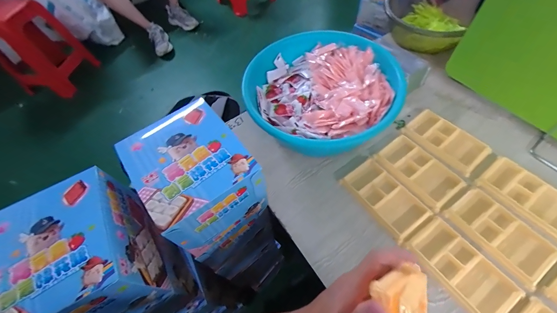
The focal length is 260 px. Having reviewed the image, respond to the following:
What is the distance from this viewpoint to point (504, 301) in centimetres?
34.6

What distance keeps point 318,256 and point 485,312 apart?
0.22 m

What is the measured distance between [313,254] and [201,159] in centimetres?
22.4

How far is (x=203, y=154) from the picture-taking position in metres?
0.35

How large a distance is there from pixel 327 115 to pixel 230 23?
5.162 ft

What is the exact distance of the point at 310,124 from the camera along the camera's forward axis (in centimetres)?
45.3

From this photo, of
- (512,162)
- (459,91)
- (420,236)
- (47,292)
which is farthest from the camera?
(459,91)

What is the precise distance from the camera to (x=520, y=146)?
1.561 feet

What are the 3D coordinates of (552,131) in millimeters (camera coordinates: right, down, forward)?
(479, -43, 454)

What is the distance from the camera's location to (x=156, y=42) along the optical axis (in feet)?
4.94

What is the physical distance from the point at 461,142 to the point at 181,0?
1.82 m

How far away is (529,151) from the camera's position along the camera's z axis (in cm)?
47.1

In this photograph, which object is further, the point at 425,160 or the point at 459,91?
the point at 459,91

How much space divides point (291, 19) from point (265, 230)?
1.81 meters

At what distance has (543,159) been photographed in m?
0.46

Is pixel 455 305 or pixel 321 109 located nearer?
pixel 455 305

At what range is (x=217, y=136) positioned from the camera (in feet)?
1.20

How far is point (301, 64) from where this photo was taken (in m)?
0.55

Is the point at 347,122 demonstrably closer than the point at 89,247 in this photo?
No

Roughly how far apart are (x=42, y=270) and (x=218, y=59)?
1.79m

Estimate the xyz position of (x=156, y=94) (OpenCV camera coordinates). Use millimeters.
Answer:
(-789, -404, 1679)

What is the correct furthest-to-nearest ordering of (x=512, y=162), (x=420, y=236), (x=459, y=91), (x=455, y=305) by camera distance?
(x=459, y=91) > (x=512, y=162) > (x=420, y=236) > (x=455, y=305)

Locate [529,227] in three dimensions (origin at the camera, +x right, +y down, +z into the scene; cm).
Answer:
(38.0, 10.7, 39.3)
